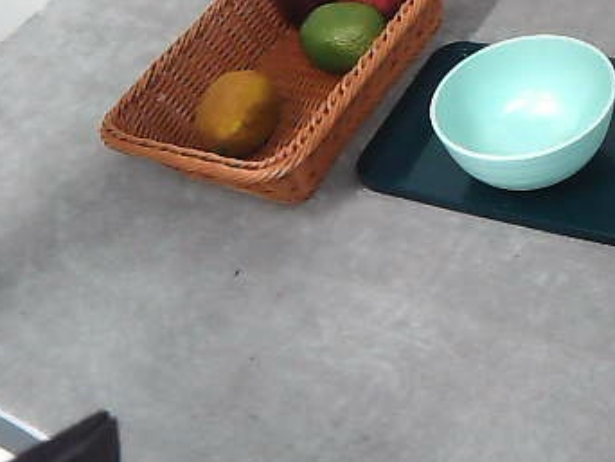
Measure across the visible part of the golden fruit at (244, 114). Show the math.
Actual span: about 6.4 cm
Opposite edges: (195, 114), (279, 114)
Span in pixels = 279 - 195 = 84 px
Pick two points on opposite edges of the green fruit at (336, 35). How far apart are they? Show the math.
Actual span: about 6.4 cm
Opposite edges: (311, 61), (368, 3)
Span in pixels = sqrt((368 - 311)^2 + (61 - 3)^2) = 81 px
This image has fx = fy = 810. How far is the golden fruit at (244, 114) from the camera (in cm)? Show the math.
Distance = focal length * actual span / span in pixels = 810 * 6.4 / 84 = 61.7 cm
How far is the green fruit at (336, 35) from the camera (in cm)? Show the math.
Distance = focal length * actual span / span in pixels = 810 * 6.4 / 81 = 64.0 cm
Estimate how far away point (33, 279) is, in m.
0.623
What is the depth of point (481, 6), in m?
0.699
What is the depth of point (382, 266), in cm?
54.0
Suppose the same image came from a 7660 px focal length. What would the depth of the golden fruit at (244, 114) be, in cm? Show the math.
Distance = focal length * actual span / span in pixels = 7660 * 6.4 / 84 = 583.6 cm
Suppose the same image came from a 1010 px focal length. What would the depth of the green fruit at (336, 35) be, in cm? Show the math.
Distance = focal length * actual span / span in pixels = 1010 * 6.4 / 81 = 79.8 cm
